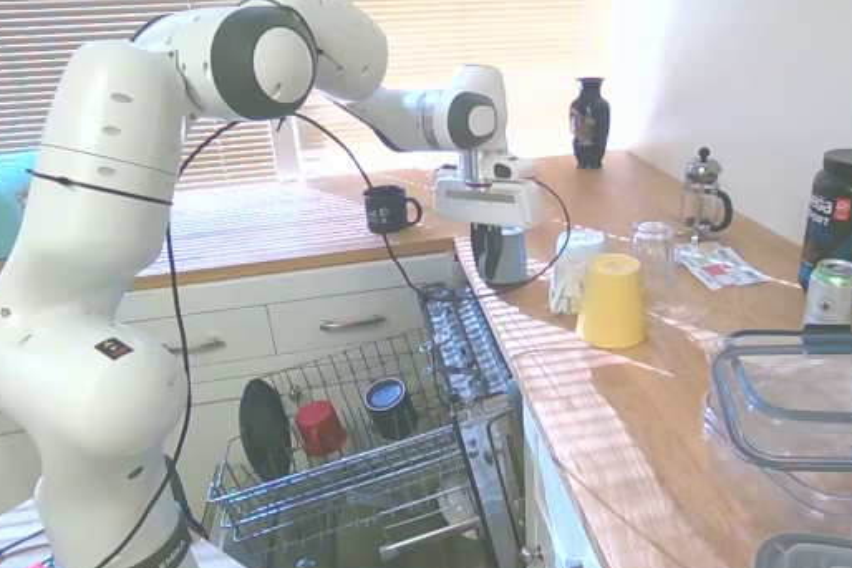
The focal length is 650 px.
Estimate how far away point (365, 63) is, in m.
0.748
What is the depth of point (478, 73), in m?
0.988
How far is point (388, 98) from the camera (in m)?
0.974
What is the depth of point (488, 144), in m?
1.021
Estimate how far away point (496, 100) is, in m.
1.008
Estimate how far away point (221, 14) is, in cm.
59.2
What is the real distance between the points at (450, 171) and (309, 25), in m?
0.463
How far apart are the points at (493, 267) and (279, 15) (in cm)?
60.7
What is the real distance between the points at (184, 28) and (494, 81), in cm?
50.6
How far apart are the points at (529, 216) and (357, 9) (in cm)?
41.7
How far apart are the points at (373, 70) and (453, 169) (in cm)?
35.7
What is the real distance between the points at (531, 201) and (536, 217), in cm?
3.0
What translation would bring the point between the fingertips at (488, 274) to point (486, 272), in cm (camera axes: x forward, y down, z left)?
-1.3, -0.3, 0.3
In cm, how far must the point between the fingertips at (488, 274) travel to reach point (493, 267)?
1.7
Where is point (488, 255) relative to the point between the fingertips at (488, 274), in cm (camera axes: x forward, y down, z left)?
-2.4, -3.1, 0.0
